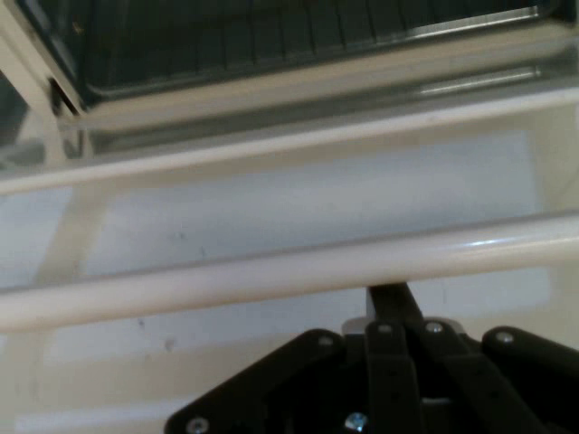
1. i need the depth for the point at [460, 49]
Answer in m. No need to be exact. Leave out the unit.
0.44
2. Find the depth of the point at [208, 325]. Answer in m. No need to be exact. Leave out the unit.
0.37
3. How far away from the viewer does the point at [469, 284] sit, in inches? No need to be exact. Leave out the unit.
14
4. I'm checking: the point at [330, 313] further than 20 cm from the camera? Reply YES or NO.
YES
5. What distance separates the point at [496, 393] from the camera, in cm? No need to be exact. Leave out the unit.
10
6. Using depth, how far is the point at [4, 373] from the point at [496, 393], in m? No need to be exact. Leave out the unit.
0.37
